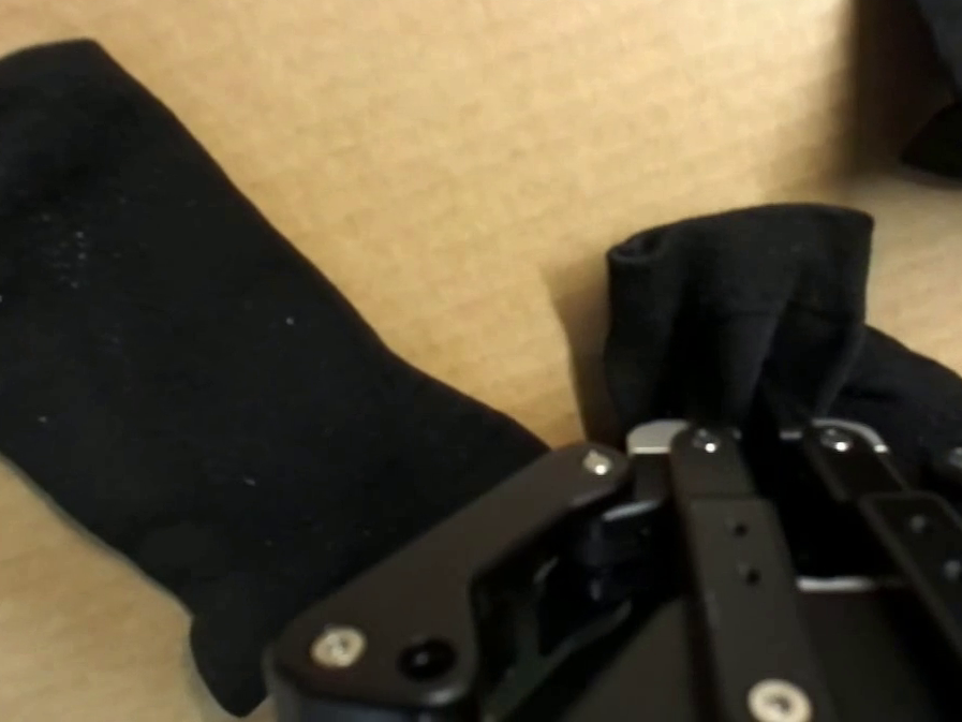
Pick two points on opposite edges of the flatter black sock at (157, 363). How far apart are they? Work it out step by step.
Physical size ≈ 7.2 cm
Edge pixels: (36, 485), (283, 238)
Apparent size = √((283 − 36)² + (485 − 238)²) = 349 px
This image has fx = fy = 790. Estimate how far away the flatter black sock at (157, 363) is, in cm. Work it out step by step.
Distance from the camera = focal length × physical size ÷ apparent size = 790 × 7.2 ÷ 349 = 16.3 cm
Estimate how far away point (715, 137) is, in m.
0.170
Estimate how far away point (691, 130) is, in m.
0.169
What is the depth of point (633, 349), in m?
0.158
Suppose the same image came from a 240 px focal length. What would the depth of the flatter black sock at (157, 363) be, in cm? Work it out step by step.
Distance from the camera = focal length × physical size ÷ apparent size = 240 × 7.2 ÷ 349 = 5.0 cm
